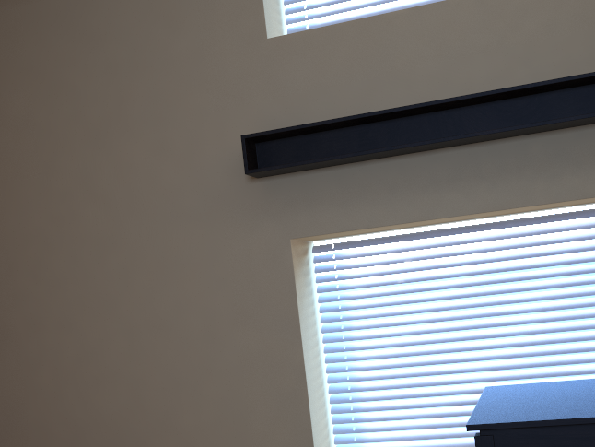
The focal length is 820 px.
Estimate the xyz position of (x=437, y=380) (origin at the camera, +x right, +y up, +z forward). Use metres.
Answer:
(0.80, -0.90, 4.64)

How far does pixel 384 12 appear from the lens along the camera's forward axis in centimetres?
483

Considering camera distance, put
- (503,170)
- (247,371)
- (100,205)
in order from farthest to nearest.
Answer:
(100,205)
(247,371)
(503,170)

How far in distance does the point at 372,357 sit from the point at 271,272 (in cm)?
79

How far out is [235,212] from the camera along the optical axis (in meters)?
4.67

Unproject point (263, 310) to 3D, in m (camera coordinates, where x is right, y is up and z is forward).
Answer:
(-0.19, -0.49, 4.58)

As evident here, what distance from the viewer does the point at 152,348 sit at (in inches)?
188

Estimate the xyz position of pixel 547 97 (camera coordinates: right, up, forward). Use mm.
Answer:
(1262, 635, 4178)

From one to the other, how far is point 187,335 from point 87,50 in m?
1.83

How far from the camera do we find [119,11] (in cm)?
495

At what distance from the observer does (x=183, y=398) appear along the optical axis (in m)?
4.70

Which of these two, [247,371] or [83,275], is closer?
[247,371]

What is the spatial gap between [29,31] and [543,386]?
373cm

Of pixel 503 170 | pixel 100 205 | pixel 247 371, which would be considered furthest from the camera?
pixel 100 205

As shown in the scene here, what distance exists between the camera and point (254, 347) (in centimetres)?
459

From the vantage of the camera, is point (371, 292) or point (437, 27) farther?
point (371, 292)

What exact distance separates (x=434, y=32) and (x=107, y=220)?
85.6 inches

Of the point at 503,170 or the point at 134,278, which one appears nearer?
the point at 503,170

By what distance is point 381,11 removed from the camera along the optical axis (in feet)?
15.9

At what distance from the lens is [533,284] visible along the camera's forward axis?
452 centimetres

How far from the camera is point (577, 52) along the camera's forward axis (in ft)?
13.7

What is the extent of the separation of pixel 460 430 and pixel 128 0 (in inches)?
125

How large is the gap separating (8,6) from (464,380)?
3.60 meters
